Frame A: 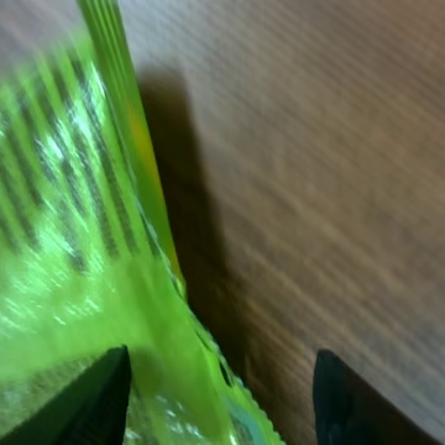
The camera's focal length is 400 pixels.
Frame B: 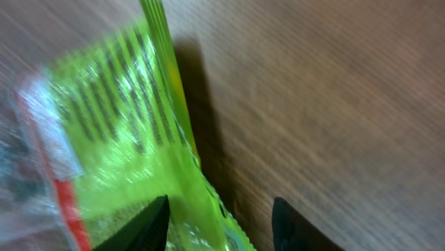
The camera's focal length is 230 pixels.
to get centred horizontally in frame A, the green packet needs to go right.
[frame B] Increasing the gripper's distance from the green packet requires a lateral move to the right.
